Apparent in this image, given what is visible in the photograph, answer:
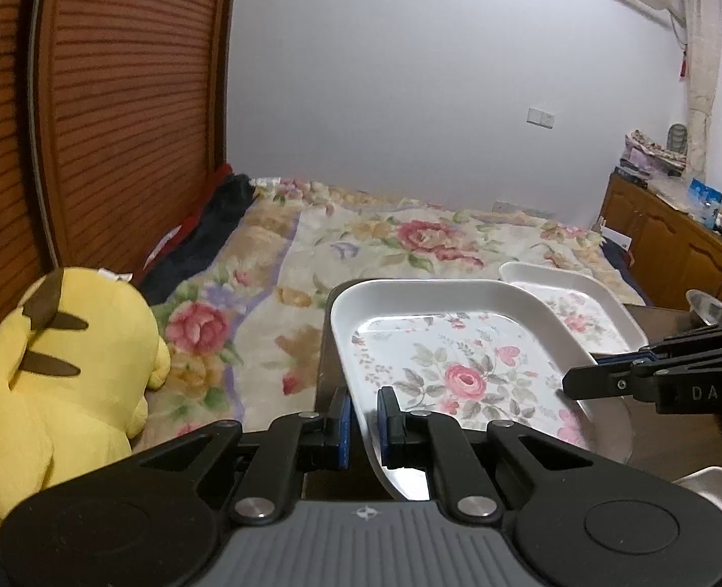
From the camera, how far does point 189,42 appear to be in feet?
2.414

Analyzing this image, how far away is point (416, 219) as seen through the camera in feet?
4.162

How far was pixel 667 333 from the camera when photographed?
34.8 cm

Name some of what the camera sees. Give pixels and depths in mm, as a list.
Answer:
- stuffed toy (61, 389): 324 mm

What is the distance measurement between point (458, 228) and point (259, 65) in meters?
1.412

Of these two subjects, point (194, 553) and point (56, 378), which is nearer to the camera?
point (194, 553)

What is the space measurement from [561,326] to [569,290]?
0.217 metres

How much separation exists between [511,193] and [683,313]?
1834mm

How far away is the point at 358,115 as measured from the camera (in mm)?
1865

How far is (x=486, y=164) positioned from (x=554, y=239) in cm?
87.6

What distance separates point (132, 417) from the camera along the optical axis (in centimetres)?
41.3

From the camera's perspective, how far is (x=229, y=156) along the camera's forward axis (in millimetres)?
1982

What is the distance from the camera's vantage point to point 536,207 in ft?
6.905

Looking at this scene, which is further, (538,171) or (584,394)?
(538,171)

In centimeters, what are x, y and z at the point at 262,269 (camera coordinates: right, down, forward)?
(-22.1, -5.5, 83.0)

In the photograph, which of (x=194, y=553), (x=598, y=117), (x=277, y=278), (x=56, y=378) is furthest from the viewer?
(x=598, y=117)

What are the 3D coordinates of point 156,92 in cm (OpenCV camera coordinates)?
(-45.8, -45.4, 66.7)

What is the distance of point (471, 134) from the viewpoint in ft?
6.232
